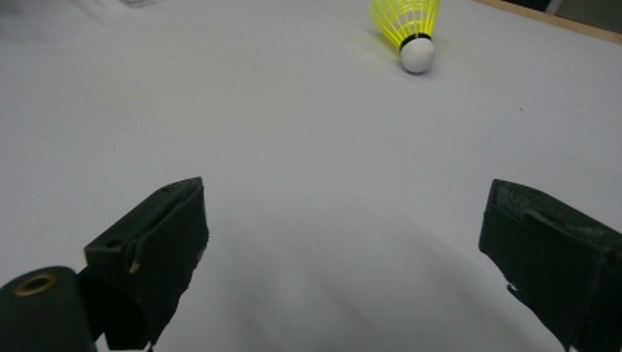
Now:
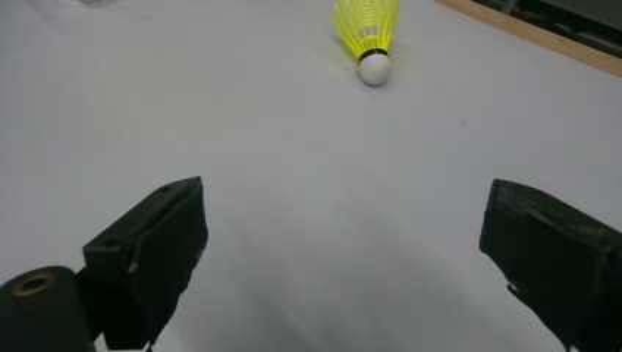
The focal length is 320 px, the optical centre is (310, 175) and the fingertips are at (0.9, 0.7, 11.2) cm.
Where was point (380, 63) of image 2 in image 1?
[423, 49]
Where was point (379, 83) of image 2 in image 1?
[421, 71]
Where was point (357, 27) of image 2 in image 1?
[398, 13]
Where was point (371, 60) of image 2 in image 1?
[414, 46]
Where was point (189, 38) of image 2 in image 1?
[224, 34]
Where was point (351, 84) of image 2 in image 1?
[390, 72]
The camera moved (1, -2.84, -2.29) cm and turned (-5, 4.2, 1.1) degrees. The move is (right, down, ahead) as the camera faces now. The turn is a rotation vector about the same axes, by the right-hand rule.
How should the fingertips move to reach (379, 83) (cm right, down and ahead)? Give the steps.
Same point in image 1: (421, 71)
Lens distortion: small
With the camera's turn undone = (421, 71) rotated by (5, -4.2, -1.1) degrees = (396, 40)
Parallax in y = 40 - 83 = -43 px
Pixels from centre = 40 - 175 = -135 px
Depth = (focal length * move down - pixels from centre * move ahead) / parallax = (320 * (-2.84) - (-135) * (-2.29)) / (-43) = (-908.8 - 309.15) / (-43) = -1217.95 / (-43) = 28.3 cm
Right of the camera = (x - centre x) * depth / focal length = (379 - 310) * 28.3 / 320 = 6.1 cm
Down from the camera = (y - centre y) * depth / focal length = (83 - 175) * 28.3 / 320 = -8.1 cm
Offset = (right, down, depth) - fingertips = (6.1, -8.1, 28.3) - (0.9, 0.7, 11.2) = (5.2, -8.8, 17.1) cm
Between the fingers? no
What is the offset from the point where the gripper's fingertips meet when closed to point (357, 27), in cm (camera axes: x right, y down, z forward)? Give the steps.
Same point in image 1: (398, 13)
Lens distortion: small
With the camera's turn undone = (398, 13) rotated by (5, -4.2, -1.1) degrees = (373, -22)
Parallax in y = -22 - 27 = -49 px
Pixels from centre = -22 - 175 = -197 px
Depth = (focal length * move down - pixels from centre * move ahead) / parallax = (320 * (-2.84) - (-197) * (-2.29)) / (-49) = (-908.8 - 451.13) / (-49) = -1359.93 / (-49) = 27.8 cm
Right of the camera = (x - centre x) * depth / focal length = (357 - 310) * 27.8 / 320 = 4.1 cm
Down from the camera = (y - centre y) * depth / focal length = (27 - 175) * 27.8 / 320 = -12.9 cm
Offset = (right, down, depth) - fingertips = (4.1, -12.9, 27.8) - (0.9, 0.7, 11.2) = (3.2, -13.6, 16.6) cm
Between the fingers? no
